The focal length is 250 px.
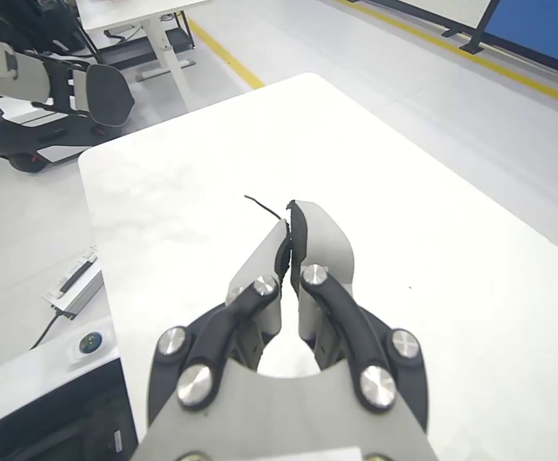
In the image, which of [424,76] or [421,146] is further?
[424,76]

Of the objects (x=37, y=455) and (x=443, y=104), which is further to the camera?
(x=443, y=104)

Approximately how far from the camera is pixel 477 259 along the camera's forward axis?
32.5cm

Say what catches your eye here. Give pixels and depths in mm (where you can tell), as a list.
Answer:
- worktop [454,251]: 334 mm
- zip tie [263,206]

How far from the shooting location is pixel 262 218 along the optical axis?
394mm

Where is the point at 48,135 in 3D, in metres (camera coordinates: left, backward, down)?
(1.233, -1.345, -0.520)

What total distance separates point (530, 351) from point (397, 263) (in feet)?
0.568

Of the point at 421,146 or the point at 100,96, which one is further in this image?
the point at 421,146

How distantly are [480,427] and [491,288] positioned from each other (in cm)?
16.3

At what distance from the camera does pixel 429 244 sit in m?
0.344

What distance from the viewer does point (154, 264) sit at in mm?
369

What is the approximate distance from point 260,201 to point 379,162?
23.5 centimetres

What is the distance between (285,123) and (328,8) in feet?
8.741

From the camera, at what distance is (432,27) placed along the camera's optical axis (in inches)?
74.07

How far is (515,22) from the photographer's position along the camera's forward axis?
1446mm

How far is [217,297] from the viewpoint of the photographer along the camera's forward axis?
0.338m

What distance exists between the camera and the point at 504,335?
27.9cm

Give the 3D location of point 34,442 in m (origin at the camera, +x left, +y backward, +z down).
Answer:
(0.541, -0.575, 0.469)
